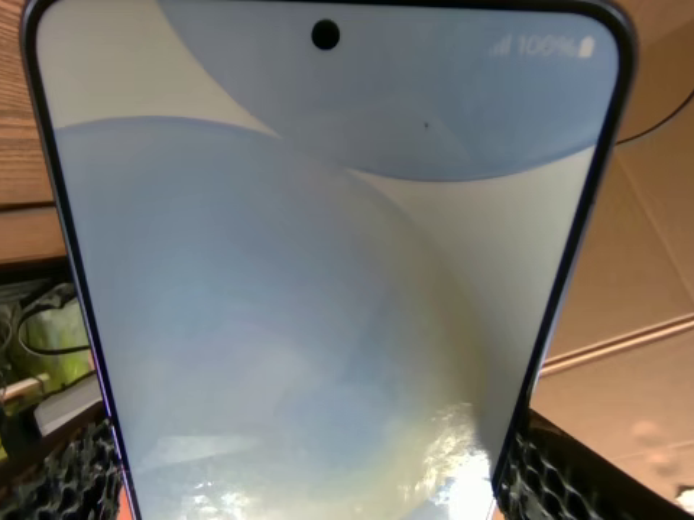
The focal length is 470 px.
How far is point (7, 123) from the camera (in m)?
0.23
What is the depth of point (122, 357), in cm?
7.9
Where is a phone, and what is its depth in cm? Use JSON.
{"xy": [320, 289], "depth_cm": 7.2}
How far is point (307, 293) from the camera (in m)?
0.07
